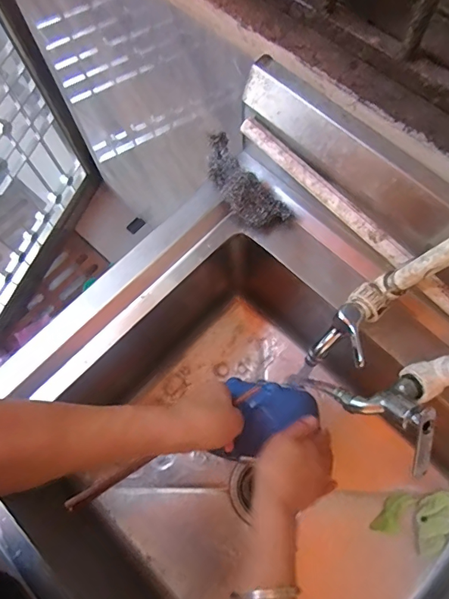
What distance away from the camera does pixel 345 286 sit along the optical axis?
0.55 metres

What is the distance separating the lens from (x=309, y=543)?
655 mm

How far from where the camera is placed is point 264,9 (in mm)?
514

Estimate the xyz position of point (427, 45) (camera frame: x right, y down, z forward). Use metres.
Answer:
(0.215, -0.270, 0.468)

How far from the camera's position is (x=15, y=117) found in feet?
3.44

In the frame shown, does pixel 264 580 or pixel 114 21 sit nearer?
pixel 264 580

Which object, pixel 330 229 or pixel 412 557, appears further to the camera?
pixel 412 557

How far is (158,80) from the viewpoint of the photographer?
1280 millimetres

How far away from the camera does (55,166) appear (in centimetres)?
125.0

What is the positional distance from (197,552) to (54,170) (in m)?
1.06

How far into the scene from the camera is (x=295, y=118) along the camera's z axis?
471 mm

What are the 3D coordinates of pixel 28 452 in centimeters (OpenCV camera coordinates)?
(-14.8, 11.6, 33.5)

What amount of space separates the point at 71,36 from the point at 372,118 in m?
0.87

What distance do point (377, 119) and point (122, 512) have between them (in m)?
0.63

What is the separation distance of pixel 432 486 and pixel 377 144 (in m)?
0.51

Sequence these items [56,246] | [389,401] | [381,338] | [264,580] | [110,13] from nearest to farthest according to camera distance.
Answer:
[264,580] < [389,401] < [381,338] < [110,13] < [56,246]

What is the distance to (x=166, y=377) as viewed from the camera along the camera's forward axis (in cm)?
71.3

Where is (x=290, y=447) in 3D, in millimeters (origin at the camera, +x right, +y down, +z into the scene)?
(70, 159, 472)

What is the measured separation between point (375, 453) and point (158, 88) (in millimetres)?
1147

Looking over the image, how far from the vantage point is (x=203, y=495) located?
67.0cm

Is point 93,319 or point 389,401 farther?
point 93,319

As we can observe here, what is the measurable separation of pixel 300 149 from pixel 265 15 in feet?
0.56

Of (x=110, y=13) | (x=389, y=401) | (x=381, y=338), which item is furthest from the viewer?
(x=110, y=13)
